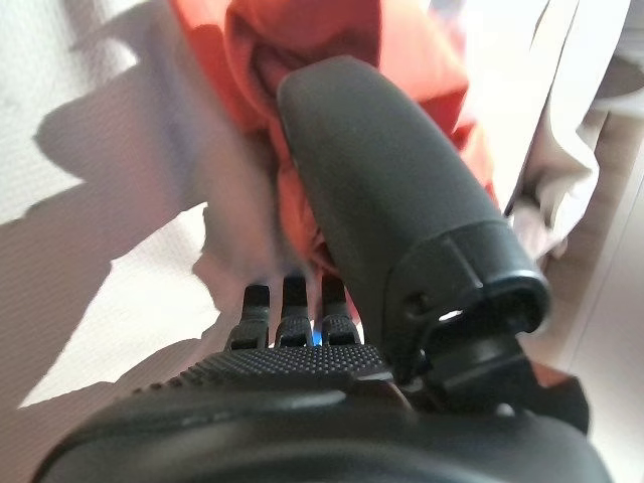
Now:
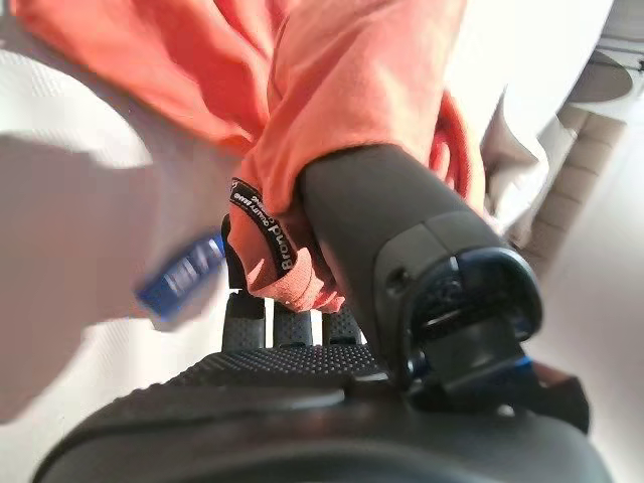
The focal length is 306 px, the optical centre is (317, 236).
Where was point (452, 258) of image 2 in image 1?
on the gripper
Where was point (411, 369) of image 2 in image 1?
on the gripper
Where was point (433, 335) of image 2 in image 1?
on the gripper
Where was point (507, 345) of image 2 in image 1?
on the gripper
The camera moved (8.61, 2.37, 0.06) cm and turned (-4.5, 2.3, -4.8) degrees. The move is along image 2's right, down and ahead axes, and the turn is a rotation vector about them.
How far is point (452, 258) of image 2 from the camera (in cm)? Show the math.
Same point in image 1: it moves with the camera, so can't triangulate
Estimated depth ≈ 4.9 cm
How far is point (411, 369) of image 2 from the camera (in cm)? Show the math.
Same point in image 1: it moves with the camera, so can't triangulate
Estimated depth ≈ 5.5 cm
